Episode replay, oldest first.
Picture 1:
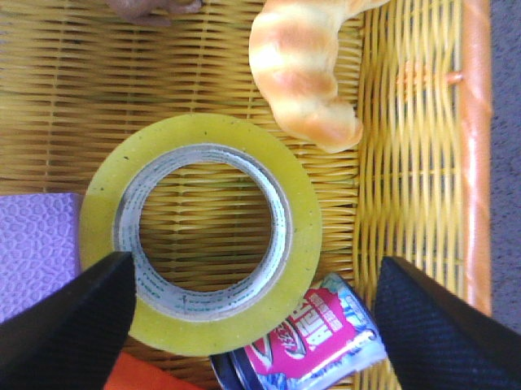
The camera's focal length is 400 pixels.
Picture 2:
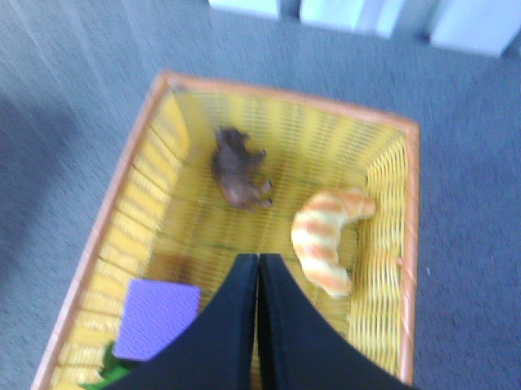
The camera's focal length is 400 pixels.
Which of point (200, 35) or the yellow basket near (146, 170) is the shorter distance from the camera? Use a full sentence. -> Of point (200, 35) and the yellow basket near (146, 170), the camera is closer to the yellow basket near (146, 170).
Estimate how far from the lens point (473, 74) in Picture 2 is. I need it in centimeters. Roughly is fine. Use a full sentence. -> The distance from the camera to point (473, 74) in Picture 2 is 54 centimeters.
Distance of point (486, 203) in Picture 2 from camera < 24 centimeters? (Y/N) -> N
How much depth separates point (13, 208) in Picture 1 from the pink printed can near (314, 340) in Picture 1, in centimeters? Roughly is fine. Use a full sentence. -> Measured from the camera, the pink printed can near (314, 340) in Picture 1 sits behind point (13, 208) in Picture 1 by 3 centimeters.
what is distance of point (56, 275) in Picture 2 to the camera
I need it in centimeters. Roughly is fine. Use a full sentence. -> The estimated depth of point (56, 275) in Picture 2 from the camera is 42 centimeters.
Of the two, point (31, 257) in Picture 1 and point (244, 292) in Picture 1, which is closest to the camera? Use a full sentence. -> Of point (31, 257) in Picture 1 and point (244, 292) in Picture 1, the one in front from the camera's view is point (31, 257) in Picture 1.
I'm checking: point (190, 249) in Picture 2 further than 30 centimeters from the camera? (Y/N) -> Y
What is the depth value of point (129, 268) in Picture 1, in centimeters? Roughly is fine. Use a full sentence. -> Measured from the camera, point (129, 268) in Picture 1 is 10 centimeters away.
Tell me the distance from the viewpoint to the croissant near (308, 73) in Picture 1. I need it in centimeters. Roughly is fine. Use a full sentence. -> The camera is separated from the croissant near (308, 73) in Picture 1 by 21 centimeters.
